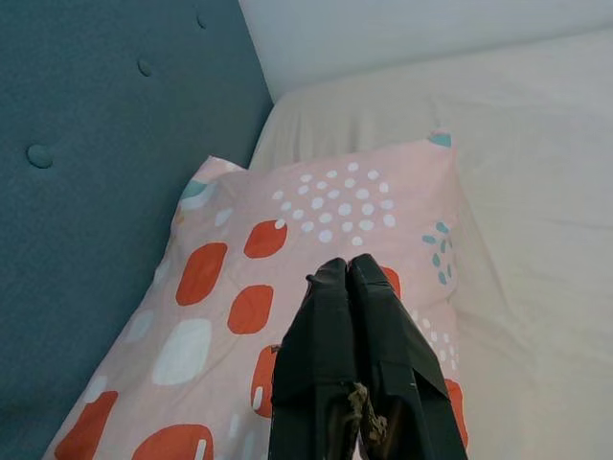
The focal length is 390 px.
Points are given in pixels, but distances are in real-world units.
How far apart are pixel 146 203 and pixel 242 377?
27.1 cm

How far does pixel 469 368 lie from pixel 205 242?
0.965 feet

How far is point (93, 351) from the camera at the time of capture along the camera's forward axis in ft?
1.218

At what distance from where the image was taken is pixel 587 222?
0.464 metres

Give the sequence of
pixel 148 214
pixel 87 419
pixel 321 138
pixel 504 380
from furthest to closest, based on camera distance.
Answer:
pixel 321 138 → pixel 148 214 → pixel 504 380 → pixel 87 419

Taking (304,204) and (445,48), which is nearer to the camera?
(304,204)

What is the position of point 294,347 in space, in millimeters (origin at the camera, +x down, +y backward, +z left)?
(23, -72, 2)

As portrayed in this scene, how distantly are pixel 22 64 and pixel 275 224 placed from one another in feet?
0.849

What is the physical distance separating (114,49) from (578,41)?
0.896 metres

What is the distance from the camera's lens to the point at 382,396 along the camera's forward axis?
6.3 centimetres

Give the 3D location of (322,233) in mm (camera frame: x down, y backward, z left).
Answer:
(9, -365, -17)

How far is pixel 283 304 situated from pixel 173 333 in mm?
98

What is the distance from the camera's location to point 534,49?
2.704ft

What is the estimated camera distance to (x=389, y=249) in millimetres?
349

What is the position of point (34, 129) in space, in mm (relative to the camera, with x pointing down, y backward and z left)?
(-82, -337, 235)

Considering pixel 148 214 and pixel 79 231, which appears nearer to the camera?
pixel 79 231

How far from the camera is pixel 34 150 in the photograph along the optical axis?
0.334 meters

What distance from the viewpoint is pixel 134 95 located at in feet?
1.533

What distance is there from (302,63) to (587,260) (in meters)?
0.713

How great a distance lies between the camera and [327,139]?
759 millimetres

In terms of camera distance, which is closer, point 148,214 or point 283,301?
point 283,301

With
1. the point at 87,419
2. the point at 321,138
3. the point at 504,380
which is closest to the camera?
the point at 87,419

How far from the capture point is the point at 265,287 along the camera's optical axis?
336 mm
